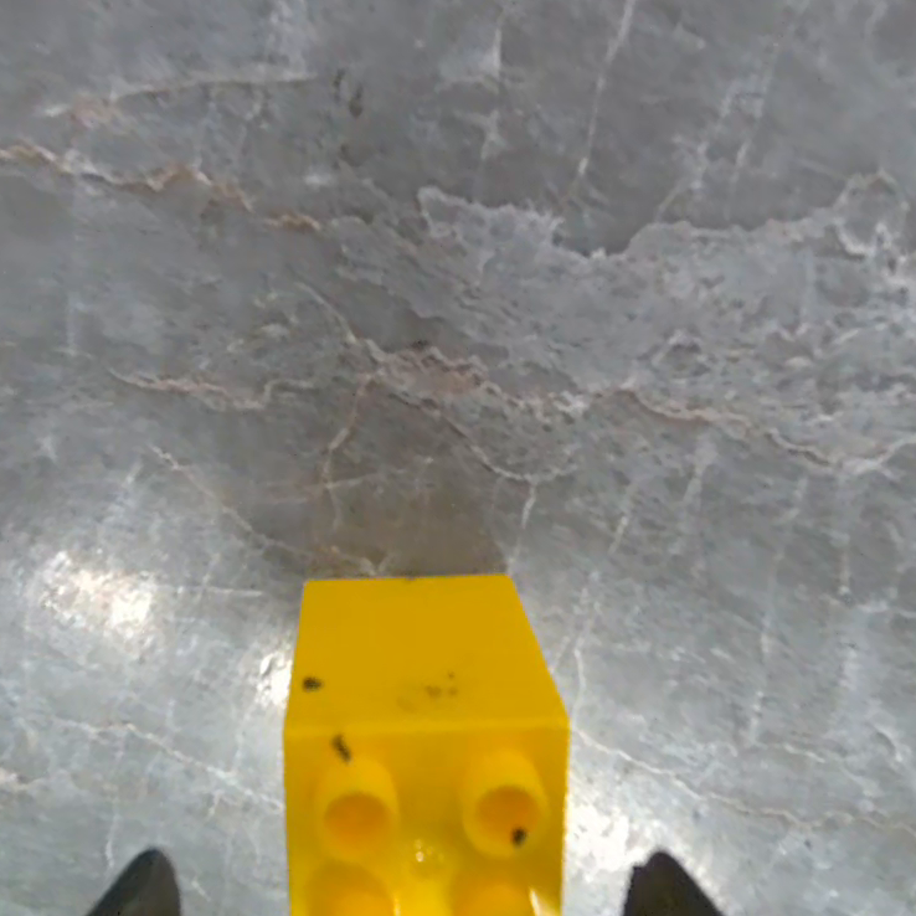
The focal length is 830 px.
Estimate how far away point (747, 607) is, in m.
0.13
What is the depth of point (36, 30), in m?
0.11
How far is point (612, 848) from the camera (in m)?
0.14
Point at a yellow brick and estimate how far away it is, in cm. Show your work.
Pixel: (428, 727)
Endpoints: (284, 792), (565, 784)
Apparent size = √((565 − 284)² + (792 − 784)²) = 281 px
Actual size ≈ 3.1 cm
Distance from the camera = focal length × actual size ÷ apparent size = 830 × 3.1 ÷ 281 = 9.2 cm
